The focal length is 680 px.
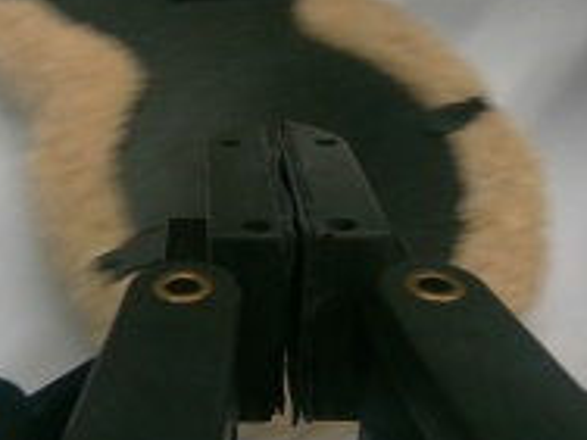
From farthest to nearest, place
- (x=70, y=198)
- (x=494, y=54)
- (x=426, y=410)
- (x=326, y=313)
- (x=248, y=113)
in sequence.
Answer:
1. (x=494, y=54)
2. (x=248, y=113)
3. (x=70, y=198)
4. (x=326, y=313)
5. (x=426, y=410)

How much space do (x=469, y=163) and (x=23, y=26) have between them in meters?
0.131

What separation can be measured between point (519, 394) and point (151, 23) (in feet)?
0.531

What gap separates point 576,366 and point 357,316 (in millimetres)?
127

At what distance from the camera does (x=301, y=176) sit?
102 mm

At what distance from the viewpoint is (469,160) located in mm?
194

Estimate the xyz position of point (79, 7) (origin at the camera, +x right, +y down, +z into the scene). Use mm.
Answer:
(-63, -62, 192)

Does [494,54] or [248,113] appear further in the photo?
[494,54]

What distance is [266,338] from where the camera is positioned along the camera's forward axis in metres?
0.086

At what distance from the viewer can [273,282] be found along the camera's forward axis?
0.279ft

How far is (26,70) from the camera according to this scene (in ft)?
0.586

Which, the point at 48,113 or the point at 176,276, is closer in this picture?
the point at 176,276

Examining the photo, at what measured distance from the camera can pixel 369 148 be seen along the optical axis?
0.621 feet

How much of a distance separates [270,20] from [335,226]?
0.132 m

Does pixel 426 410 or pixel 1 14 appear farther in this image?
pixel 1 14

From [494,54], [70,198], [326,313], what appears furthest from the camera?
[494,54]

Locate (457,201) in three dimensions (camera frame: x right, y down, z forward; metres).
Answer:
(0.043, -0.005, 0.184)

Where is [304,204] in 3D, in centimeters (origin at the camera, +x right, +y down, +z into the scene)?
(0.1, -0.2, 9.4)

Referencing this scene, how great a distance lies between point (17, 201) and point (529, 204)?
14.0cm

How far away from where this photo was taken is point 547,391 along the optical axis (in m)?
0.063

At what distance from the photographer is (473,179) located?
190mm

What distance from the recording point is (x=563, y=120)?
0.794ft
